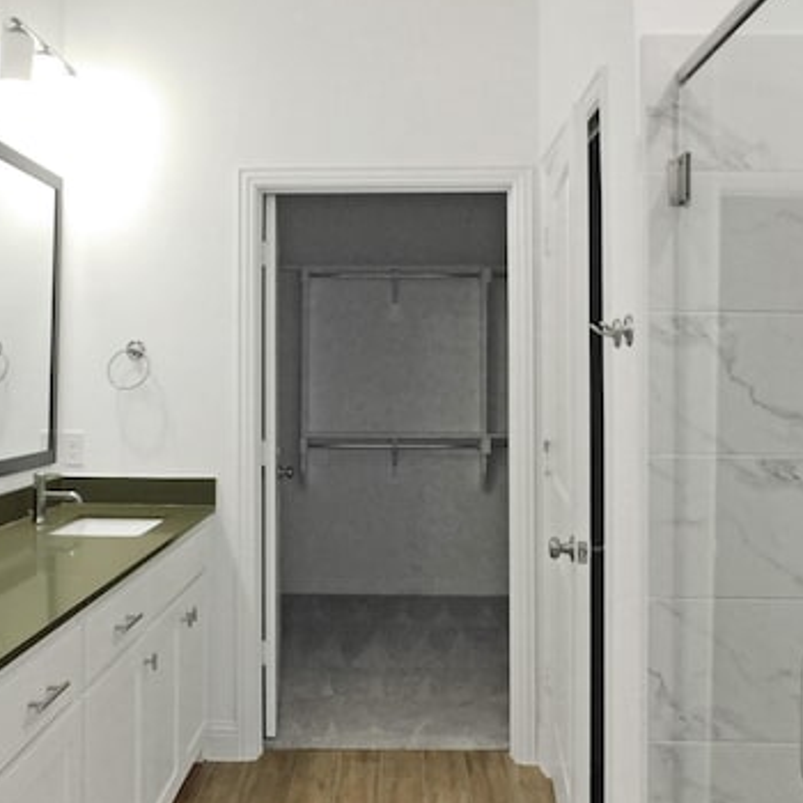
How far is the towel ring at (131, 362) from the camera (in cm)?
350.0
